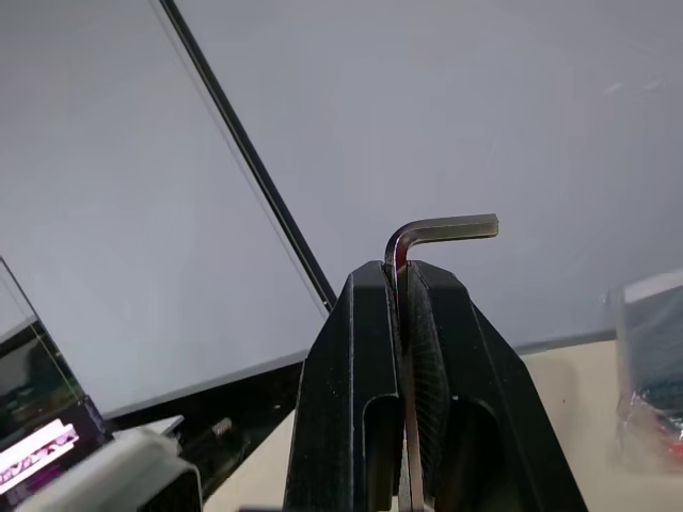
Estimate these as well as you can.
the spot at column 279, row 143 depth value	856mm
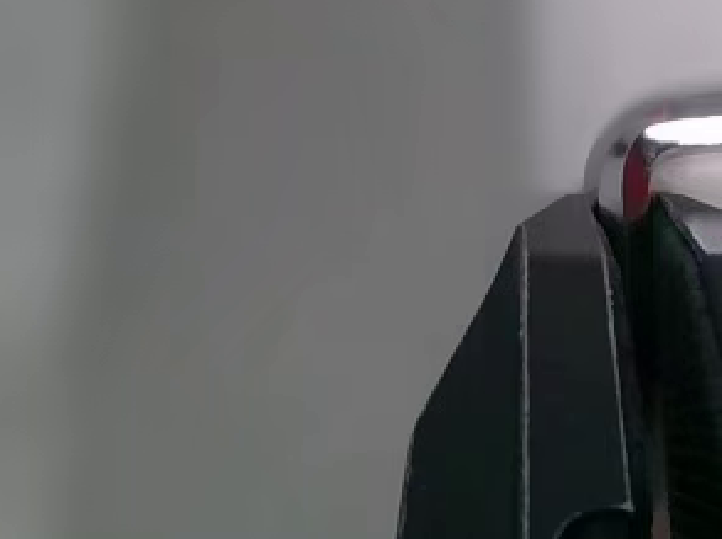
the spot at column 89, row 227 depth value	106mm
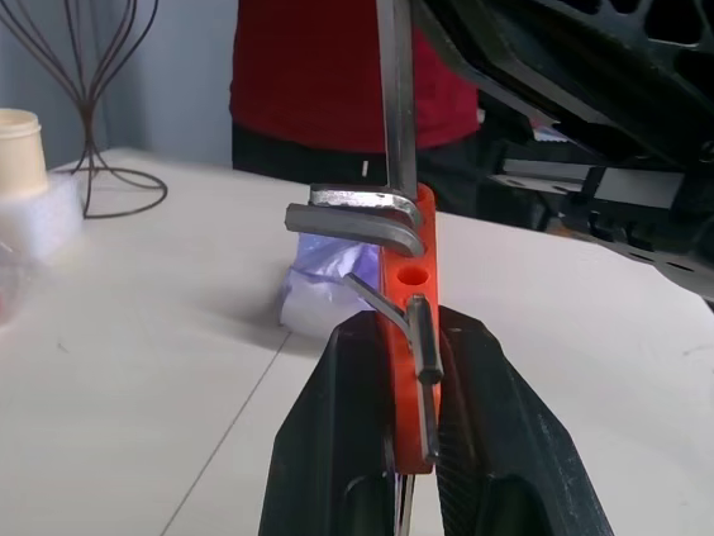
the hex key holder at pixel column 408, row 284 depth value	84mm
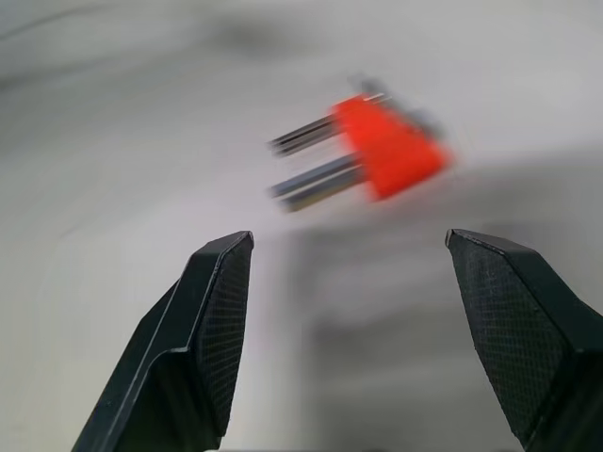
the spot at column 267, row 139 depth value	149mm
